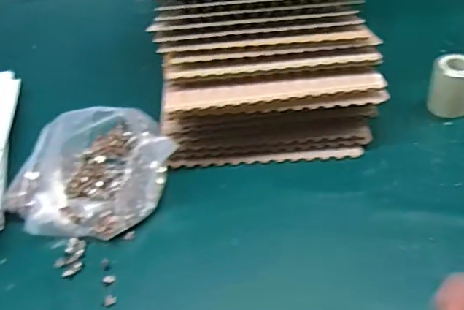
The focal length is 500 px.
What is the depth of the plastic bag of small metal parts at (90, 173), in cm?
53.1
